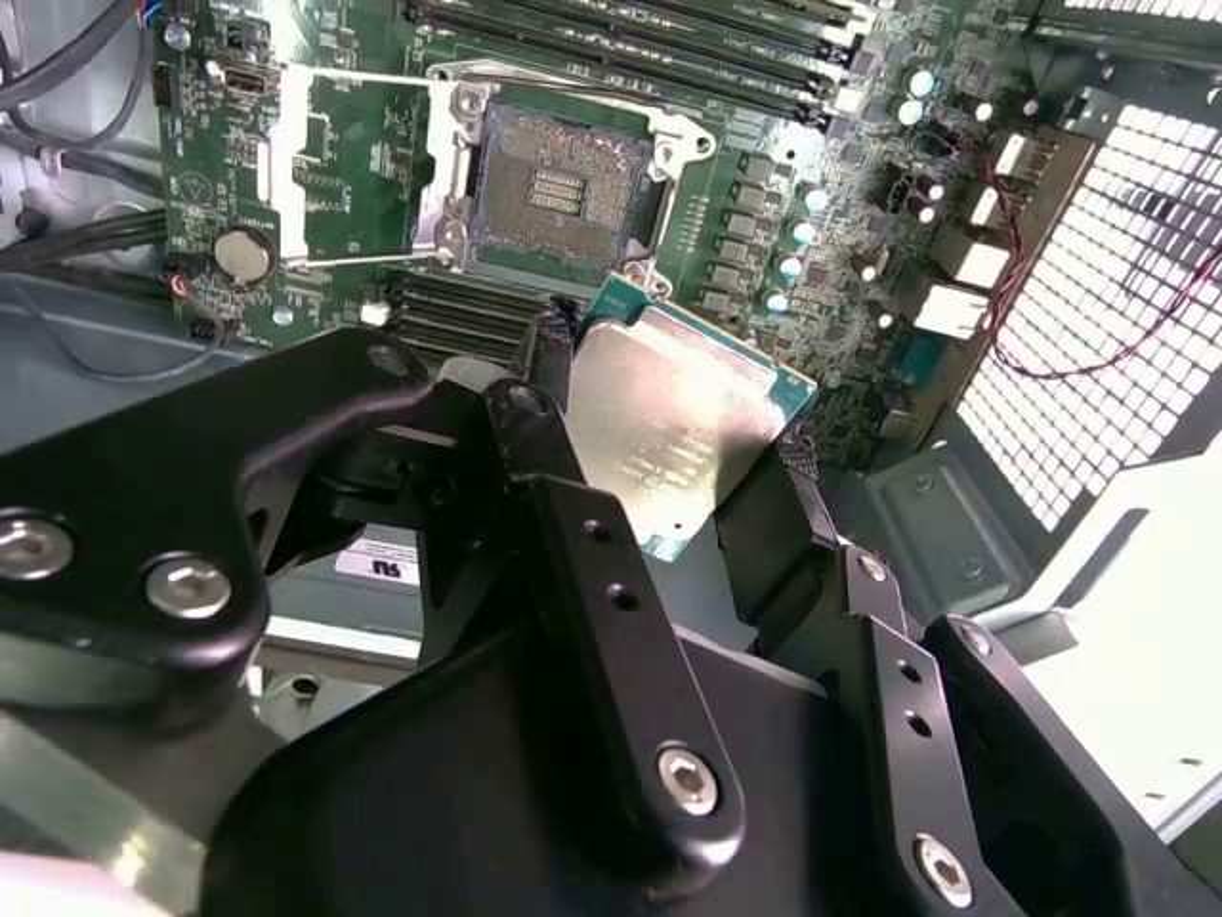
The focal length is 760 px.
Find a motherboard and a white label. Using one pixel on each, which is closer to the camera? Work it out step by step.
Motherboard: at (417, 170), depth: about 27.5 cm
White label: at (371, 558), depth: about 23.2 cm
Comparison: 23.2 < 27.5
Closer to the camera: white label
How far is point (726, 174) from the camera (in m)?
0.275
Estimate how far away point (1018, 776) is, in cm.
9.7
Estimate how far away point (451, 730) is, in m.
0.066
